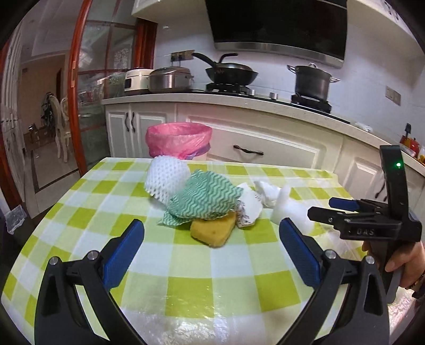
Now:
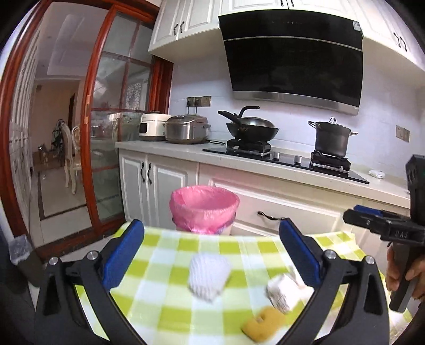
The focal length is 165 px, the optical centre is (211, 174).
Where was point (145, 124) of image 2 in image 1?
[129, 79]
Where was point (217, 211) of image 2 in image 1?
[187, 136]
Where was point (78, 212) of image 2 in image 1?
[70, 177]
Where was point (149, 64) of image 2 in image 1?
[133, 26]
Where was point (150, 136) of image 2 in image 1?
[134, 90]
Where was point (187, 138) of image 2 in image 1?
[169, 87]
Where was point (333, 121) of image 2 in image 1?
[313, 66]
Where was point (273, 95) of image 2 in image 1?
[256, 45]
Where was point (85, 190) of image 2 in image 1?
[75, 150]
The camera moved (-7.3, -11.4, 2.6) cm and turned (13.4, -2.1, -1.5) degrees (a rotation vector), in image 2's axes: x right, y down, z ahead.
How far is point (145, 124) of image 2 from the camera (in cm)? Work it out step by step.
In image 1: (129, 79)
Lens distortion: too large to triangulate
Depth by eye ~ 116.6 cm
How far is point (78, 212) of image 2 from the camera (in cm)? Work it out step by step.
In image 1: (70, 177)
Lens distortion: too large to triangulate
Depth by eye ~ 139.8 cm
